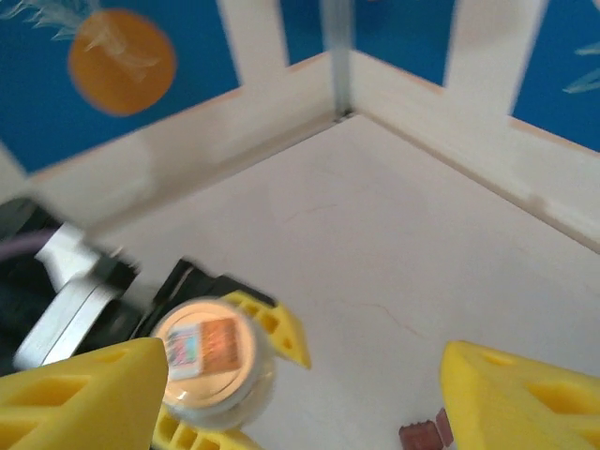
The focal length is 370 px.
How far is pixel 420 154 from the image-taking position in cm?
71.3

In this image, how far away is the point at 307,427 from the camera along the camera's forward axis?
412 mm

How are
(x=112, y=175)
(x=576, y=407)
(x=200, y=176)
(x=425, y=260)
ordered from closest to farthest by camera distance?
(x=576, y=407), (x=425, y=260), (x=112, y=175), (x=200, y=176)

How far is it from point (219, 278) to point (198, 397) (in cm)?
10.2

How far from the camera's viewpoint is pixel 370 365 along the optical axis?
0.450 meters

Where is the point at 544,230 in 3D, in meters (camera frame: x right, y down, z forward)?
(0.370, 0.008, 0.549)

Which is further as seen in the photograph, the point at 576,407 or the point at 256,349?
the point at 256,349

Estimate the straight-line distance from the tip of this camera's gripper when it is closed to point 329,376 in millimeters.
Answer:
387

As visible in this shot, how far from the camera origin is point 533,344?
438mm

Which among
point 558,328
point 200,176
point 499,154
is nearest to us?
point 558,328

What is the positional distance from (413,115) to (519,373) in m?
0.717

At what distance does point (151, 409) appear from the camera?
0.281 ft

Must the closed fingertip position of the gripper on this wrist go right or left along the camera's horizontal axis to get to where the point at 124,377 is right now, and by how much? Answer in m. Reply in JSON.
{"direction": "left", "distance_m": 0.036}

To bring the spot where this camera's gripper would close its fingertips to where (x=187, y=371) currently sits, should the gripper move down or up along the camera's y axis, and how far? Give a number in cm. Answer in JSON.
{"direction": "down", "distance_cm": 1.8}

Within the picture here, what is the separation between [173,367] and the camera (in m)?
0.129

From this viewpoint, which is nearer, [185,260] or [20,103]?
[185,260]

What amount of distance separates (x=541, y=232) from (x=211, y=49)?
0.625 metres

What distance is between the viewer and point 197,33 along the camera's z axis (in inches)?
24.82

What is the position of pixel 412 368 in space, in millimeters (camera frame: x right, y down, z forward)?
(137, 173, 439)

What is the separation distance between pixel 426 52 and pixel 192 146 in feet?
1.539

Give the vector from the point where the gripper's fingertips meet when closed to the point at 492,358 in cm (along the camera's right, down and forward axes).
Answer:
(4.1, -0.4, -1.4)

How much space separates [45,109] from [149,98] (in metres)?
0.159

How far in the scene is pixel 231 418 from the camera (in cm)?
13.1

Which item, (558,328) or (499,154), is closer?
(558,328)

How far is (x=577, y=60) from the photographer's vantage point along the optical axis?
43.9 centimetres

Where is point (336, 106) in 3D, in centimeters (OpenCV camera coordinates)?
(9.2, -28.6, 88.8)
